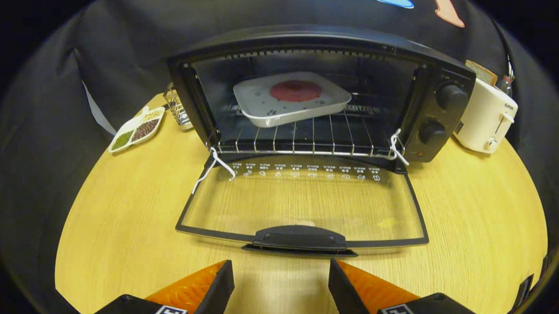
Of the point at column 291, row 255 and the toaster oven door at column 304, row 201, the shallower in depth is the point at column 291, row 255.
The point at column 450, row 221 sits 170 mm from the camera.
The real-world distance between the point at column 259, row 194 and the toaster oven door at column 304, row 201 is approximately 53 mm.
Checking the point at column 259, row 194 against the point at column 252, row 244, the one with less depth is the point at column 252, row 244.
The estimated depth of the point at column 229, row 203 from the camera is 220 mm.
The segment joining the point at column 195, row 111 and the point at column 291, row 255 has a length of 201 mm.
